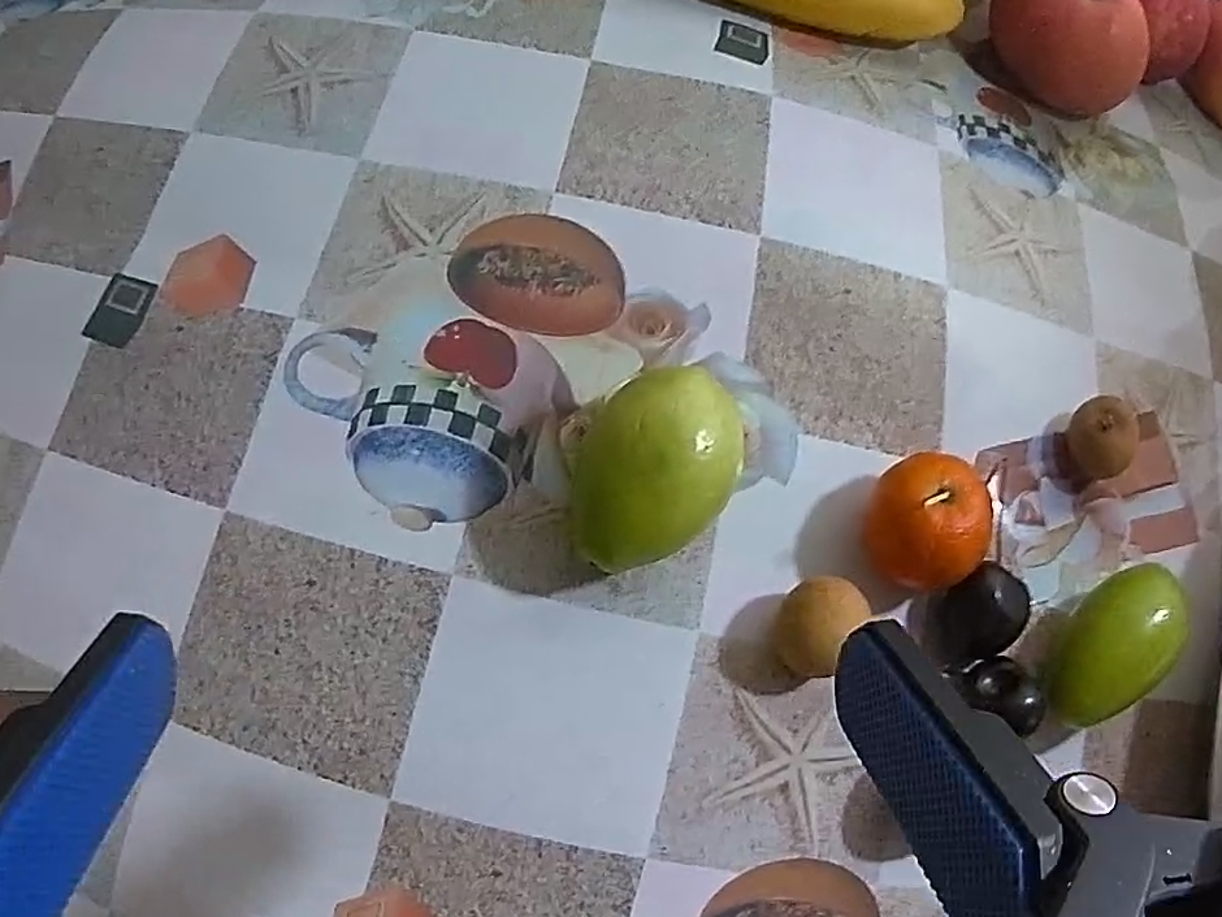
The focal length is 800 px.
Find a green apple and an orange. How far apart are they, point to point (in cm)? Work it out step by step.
Green apple: pixel (662, 454), depth ≈ 18.3 cm
Orange: pixel (928, 506), depth ≈ 18.1 cm
Offset in the image plane ≈ 7.3 cm
Depth offset = 18.3 - 18.1 = 0.2 cm
Straight-line distance = √(offset in the image plane² + depth offset²) = √(7.3² + 0.2²) = 7.3 cm
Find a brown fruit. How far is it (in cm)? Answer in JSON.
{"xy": [1103, 436], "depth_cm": 19.4}
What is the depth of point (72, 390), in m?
0.23
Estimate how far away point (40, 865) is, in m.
0.06
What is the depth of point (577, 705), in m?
0.19
